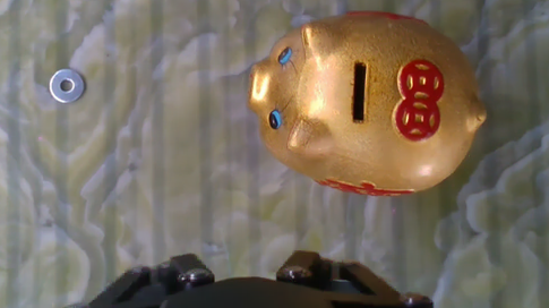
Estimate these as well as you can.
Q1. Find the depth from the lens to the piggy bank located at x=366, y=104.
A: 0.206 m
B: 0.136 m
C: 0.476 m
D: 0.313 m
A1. D

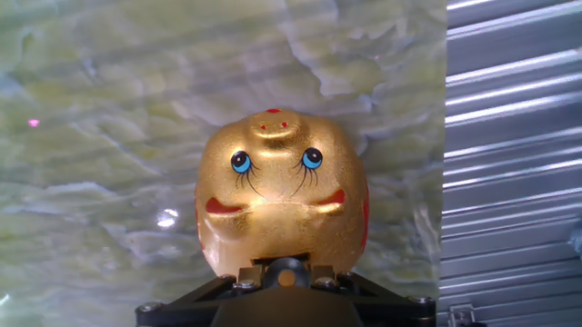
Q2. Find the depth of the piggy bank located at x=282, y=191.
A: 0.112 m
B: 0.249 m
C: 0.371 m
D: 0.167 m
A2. B

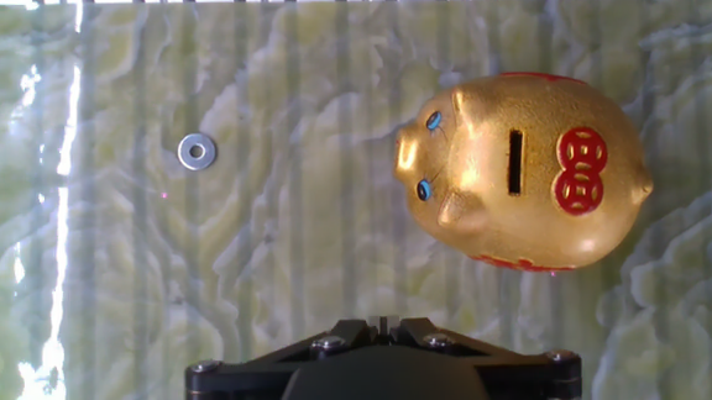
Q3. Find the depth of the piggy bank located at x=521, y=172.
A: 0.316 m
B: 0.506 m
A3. A

